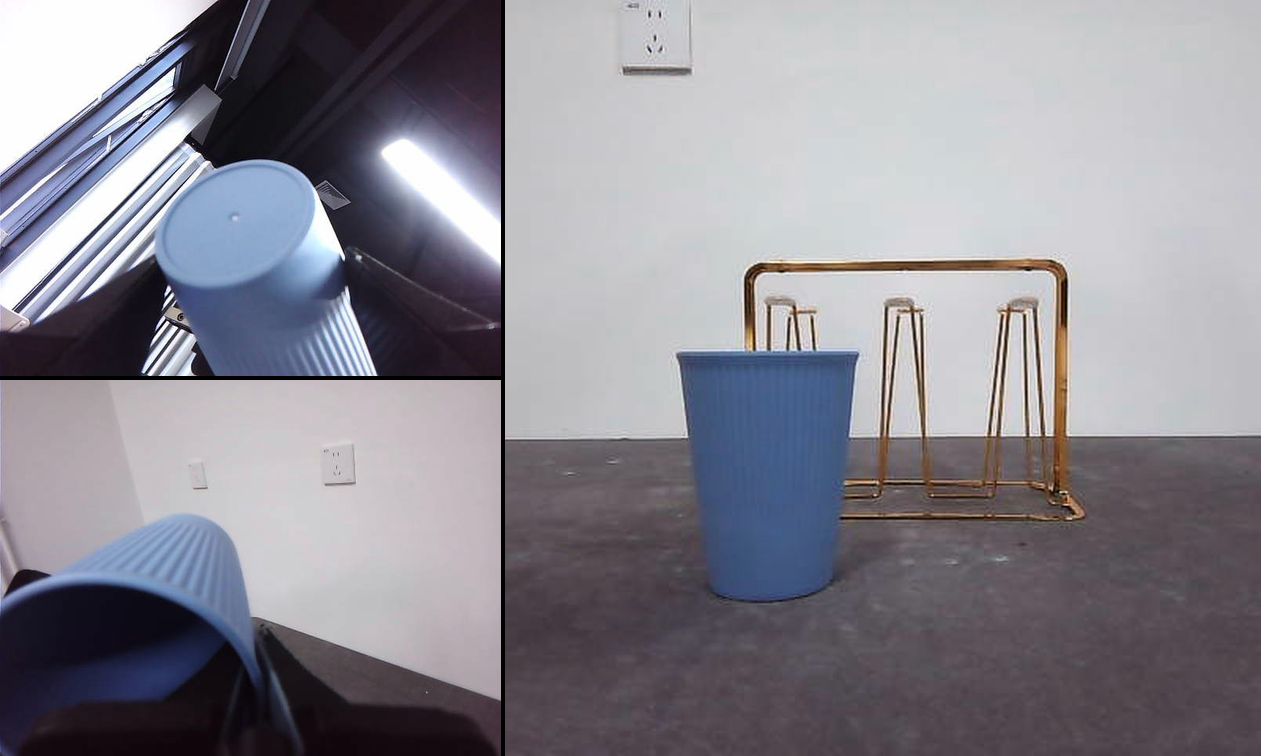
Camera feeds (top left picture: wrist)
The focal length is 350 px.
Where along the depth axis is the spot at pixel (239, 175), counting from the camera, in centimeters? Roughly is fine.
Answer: 13 centimeters.
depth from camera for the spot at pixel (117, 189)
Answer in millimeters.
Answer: 2778 millimeters.
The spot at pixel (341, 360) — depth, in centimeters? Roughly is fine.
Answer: 12 centimeters.
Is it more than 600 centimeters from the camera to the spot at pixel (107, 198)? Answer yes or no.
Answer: No.
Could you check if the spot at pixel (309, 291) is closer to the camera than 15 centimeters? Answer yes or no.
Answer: Yes.
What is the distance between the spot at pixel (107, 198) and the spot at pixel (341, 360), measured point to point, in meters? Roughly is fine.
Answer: 2.88 meters.
